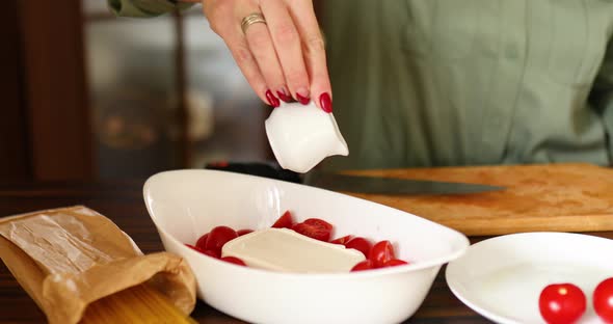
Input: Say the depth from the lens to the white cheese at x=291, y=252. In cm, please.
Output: It's 72.7cm away.
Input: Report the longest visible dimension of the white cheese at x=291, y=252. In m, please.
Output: Somewhere around 0.104m.
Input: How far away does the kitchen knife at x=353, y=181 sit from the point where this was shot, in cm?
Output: Its depth is about 100.2cm.
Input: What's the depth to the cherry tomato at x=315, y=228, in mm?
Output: Somewhere near 789mm.
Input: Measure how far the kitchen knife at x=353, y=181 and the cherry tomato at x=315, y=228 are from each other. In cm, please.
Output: They're about 22.0cm apart.
